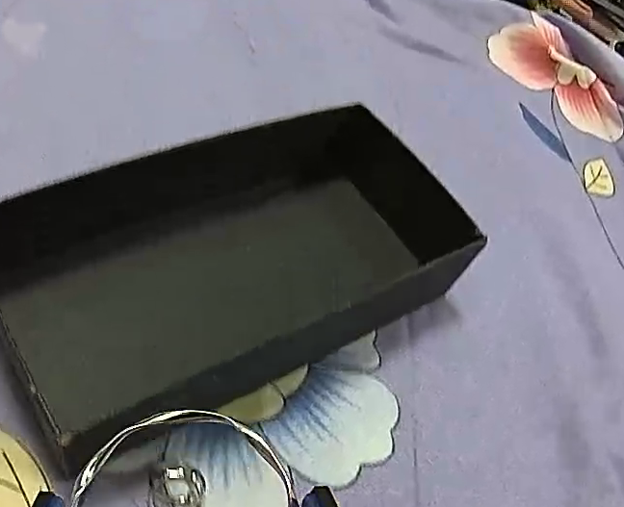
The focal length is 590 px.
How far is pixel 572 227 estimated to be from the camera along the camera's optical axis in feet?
1.160

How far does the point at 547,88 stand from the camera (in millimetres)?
463

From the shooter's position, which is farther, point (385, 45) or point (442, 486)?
point (385, 45)

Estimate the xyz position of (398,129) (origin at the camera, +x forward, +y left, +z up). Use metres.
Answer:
(0.357, -0.054, 0.076)

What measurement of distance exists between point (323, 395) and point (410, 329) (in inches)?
2.30

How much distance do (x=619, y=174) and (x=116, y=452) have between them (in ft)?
1.333

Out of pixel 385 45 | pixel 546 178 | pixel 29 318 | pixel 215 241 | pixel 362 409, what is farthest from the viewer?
pixel 385 45

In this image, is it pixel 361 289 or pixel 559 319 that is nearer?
pixel 361 289

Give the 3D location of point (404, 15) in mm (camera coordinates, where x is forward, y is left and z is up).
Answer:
(456, -82, 195)

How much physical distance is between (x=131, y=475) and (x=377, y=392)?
10.6 cm

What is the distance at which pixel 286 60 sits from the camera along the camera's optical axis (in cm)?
37.0

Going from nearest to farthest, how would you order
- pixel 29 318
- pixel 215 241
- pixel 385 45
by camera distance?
pixel 29 318, pixel 215 241, pixel 385 45

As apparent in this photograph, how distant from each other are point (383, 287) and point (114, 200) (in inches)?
4.37

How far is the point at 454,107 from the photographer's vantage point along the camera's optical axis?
392mm

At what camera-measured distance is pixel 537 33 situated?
0.474 metres

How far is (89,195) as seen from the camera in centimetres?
21.6

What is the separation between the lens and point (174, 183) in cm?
24.6

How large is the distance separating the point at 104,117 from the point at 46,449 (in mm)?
177

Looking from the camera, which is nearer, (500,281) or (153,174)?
(153,174)

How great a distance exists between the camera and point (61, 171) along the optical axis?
0.839 ft

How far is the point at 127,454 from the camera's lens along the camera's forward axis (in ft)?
0.619

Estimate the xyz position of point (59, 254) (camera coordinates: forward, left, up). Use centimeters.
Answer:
(22.7, 10.3, 0.1)

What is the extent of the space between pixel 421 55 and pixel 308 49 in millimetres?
93
